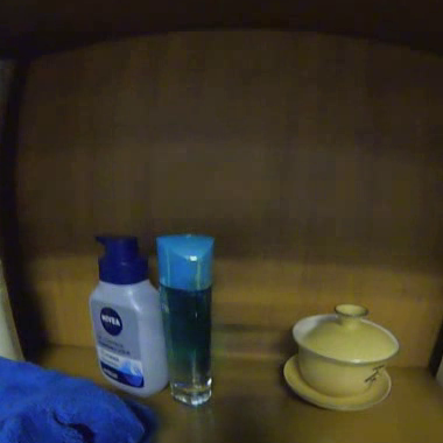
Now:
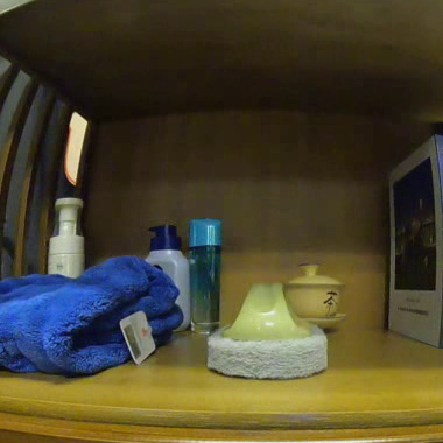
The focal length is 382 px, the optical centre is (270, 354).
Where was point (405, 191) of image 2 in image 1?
out of view
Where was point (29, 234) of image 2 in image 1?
out of view
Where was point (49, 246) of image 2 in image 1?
out of view
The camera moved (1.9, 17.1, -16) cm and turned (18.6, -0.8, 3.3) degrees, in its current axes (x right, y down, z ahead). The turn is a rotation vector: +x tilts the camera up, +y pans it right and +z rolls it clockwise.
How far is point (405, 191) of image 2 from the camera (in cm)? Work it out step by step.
In image 1: out of view, so can't triangulate
Estimated depth: about 39.7 cm
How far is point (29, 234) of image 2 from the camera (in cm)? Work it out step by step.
In image 1: out of view, so can't triangulate
Estimated depth: about 34.4 cm
